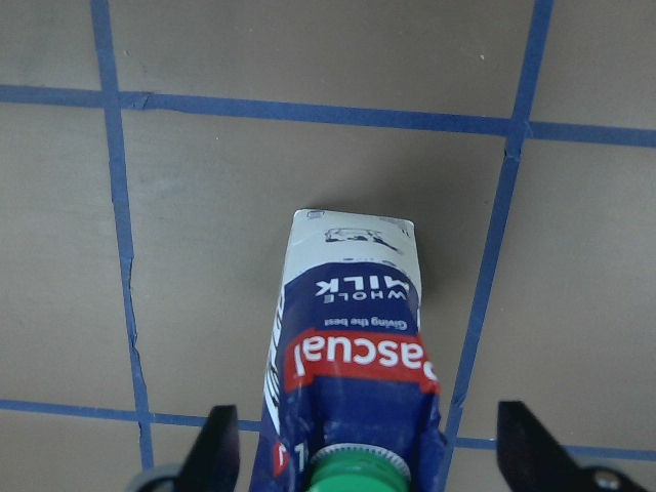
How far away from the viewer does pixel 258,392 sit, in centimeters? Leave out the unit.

35.5

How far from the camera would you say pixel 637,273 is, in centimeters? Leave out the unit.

30.6

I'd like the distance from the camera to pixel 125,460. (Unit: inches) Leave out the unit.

15.3

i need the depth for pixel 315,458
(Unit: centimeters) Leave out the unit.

13.6

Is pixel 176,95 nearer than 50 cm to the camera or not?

yes

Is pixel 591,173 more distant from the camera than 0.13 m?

yes

